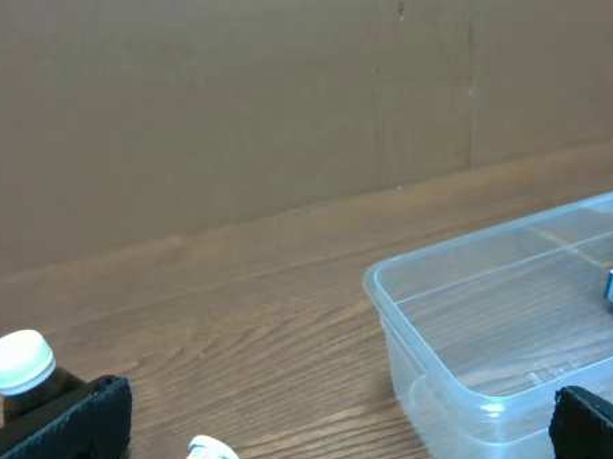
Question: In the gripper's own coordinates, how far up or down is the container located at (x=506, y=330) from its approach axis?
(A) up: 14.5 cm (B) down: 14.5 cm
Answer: B

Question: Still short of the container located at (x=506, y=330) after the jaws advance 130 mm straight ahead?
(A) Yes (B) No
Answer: A

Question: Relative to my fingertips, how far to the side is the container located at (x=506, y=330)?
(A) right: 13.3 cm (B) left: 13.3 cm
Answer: A

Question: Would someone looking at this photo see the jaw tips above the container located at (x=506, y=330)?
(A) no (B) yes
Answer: A

